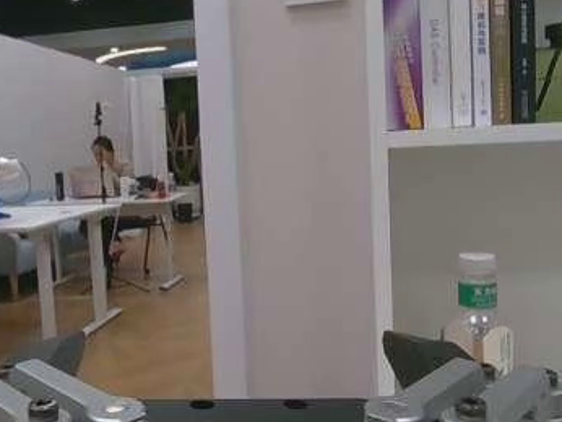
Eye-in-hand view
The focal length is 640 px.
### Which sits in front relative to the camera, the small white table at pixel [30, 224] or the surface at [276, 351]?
surface at [276, 351]

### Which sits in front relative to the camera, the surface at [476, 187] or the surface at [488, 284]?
surface at [488, 284]

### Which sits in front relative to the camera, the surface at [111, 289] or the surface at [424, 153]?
surface at [424, 153]

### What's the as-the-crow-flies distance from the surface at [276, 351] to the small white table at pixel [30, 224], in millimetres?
2393

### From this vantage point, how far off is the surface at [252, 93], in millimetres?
965

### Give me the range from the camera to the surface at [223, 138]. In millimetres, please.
968

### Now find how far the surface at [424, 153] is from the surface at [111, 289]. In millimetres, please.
4047

